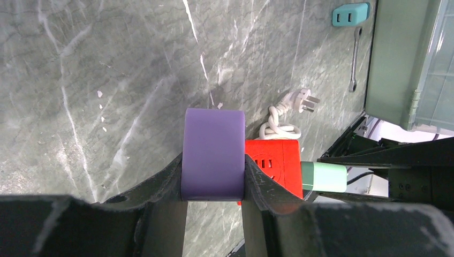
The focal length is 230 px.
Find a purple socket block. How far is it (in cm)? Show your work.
Pixel: (213, 143)
Endpoints: (212, 200), (214, 109)
Size in pixels = sqrt((214 - 212)**2 + (200 - 109)**2) = 91 px
True size ~ 4.7 cm
Distance from the camera = focal length * true size / size in pixels = 230 * 4.7 / 91 = 11.9 cm
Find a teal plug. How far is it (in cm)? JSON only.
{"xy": [350, 14], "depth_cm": 35.3}
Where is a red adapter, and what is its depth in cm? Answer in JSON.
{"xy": [274, 153], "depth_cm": 21.4}
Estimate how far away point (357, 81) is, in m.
0.53
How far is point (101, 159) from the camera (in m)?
0.20
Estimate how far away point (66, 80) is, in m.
0.16
